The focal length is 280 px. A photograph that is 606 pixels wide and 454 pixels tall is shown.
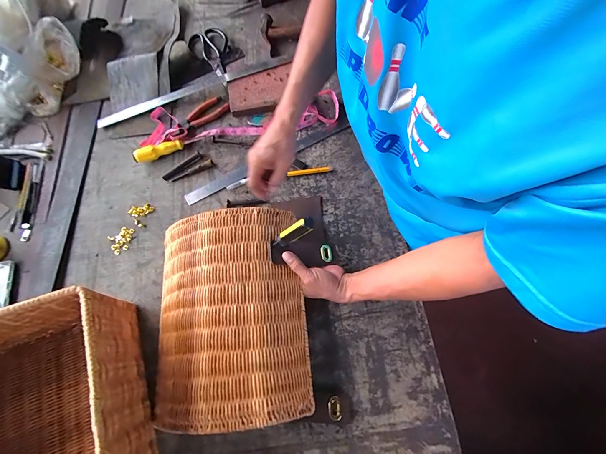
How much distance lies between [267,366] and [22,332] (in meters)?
0.387

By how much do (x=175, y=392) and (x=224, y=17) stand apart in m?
0.923

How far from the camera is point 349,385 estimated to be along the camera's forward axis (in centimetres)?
46.1

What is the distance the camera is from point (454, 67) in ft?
0.670

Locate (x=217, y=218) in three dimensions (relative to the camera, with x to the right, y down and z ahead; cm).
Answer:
(-14.5, -1.5, 47.7)

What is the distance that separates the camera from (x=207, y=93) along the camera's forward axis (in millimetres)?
690

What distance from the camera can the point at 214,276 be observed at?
1.446 feet

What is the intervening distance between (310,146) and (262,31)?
0.374 m

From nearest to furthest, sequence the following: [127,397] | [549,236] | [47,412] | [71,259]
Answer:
1. [549,236]
2. [127,397]
3. [47,412]
4. [71,259]

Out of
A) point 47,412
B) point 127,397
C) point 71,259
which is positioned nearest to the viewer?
point 127,397

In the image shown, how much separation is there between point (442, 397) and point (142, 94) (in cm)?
89.1

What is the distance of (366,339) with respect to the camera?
1.592 ft

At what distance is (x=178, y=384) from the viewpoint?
413mm

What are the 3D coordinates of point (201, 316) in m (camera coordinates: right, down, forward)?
(-0.155, 0.136, 0.425)

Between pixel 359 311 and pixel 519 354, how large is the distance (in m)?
1.220

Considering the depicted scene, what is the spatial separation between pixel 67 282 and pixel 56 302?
190 mm

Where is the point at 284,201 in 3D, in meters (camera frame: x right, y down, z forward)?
(-0.039, -0.054, 0.583)

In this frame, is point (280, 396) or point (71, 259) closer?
point (280, 396)

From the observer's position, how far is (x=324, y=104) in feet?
2.188

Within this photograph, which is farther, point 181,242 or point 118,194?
point 118,194

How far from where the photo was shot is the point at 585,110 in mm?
152

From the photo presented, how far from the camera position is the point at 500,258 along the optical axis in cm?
28.6

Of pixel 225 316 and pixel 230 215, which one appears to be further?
pixel 230 215
